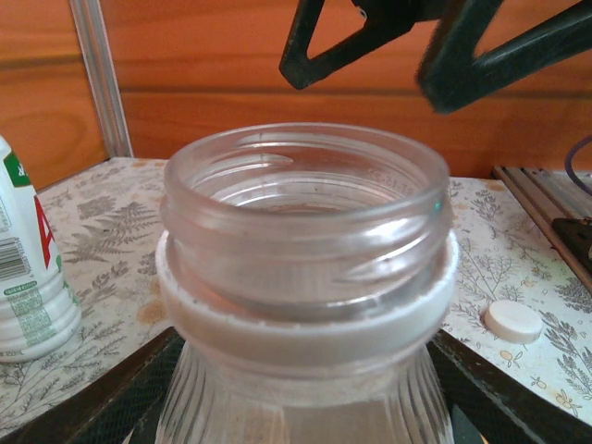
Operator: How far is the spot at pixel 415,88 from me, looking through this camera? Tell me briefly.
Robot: Approximately 59.2 cm.
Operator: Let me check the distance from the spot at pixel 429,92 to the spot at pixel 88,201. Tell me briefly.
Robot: Estimated: 54.5 cm.
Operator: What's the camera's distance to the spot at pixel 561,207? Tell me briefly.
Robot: 47.8 cm, roughly.
